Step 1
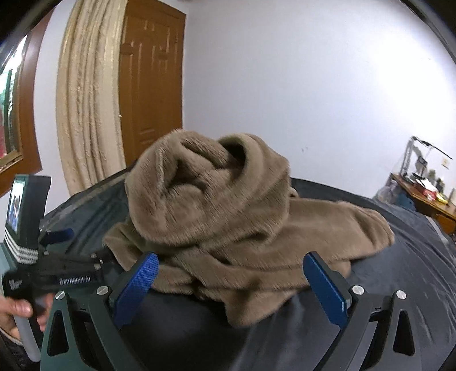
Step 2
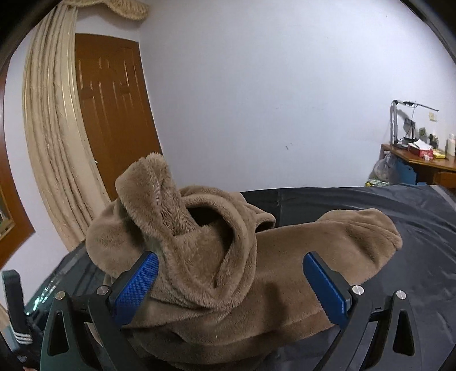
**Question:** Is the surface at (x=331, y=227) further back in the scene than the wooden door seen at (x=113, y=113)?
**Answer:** Nope

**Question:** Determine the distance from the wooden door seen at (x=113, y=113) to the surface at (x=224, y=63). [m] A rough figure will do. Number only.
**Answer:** 1.0

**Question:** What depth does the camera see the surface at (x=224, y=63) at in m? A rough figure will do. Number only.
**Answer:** 1.2

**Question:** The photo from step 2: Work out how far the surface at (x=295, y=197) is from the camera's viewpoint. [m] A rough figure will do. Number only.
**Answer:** 0.3

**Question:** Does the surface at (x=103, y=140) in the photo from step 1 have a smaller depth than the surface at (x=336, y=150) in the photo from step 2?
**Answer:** Yep

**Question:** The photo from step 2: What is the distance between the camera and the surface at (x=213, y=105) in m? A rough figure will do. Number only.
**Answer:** 1.4

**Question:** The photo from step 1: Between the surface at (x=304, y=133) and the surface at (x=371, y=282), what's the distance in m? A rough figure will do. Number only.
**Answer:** 1.3

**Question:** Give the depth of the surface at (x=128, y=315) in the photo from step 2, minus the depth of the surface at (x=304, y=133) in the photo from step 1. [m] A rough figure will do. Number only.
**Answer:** -1.2

